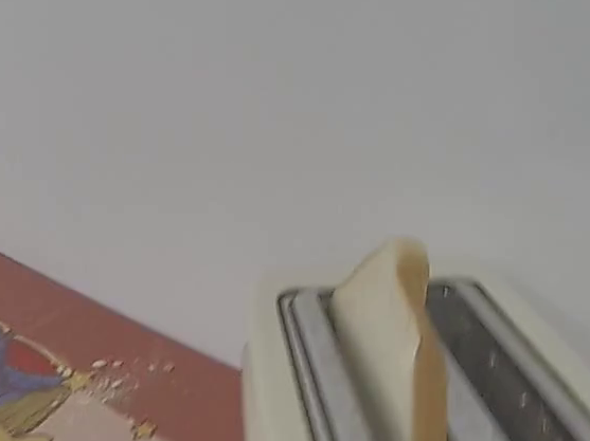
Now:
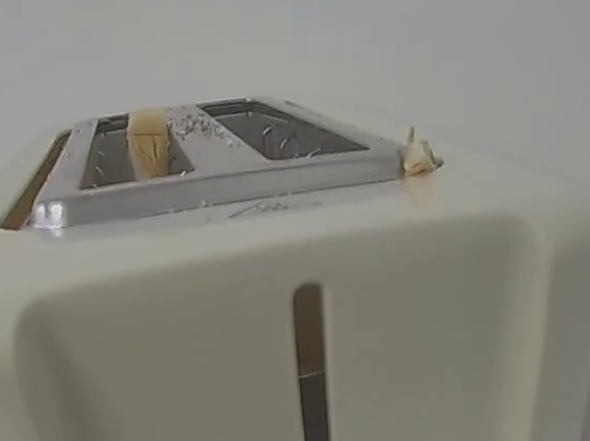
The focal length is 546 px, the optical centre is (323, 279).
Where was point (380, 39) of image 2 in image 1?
[572, 236]
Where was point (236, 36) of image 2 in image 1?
[433, 192]
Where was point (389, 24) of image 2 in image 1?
[584, 226]
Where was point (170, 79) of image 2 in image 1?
[356, 209]
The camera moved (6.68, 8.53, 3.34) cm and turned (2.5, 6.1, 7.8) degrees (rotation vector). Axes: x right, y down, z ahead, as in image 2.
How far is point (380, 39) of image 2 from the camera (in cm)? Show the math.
Match in image 1: (572, 236)
Lens distortion: too large to triangulate
Depth by eye ≈ 23.7 cm
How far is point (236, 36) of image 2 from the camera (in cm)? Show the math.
Match in image 1: (433, 192)
Lens distortion: too large to triangulate
Depth by eye ≈ 26.5 cm
